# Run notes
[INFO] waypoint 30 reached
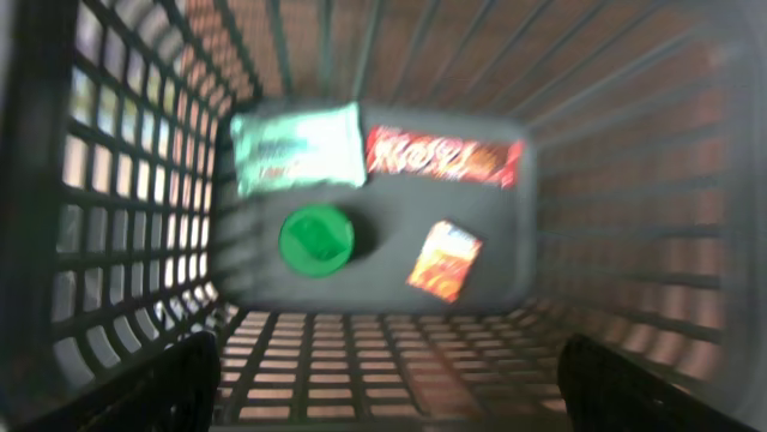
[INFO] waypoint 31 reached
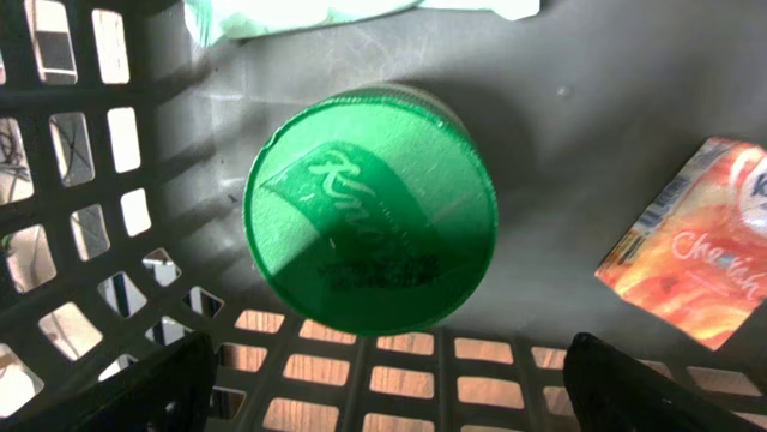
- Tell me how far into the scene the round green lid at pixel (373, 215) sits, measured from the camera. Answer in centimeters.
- About 9.4 cm
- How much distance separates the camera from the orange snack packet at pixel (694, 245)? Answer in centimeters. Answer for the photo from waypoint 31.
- About 15.1 cm
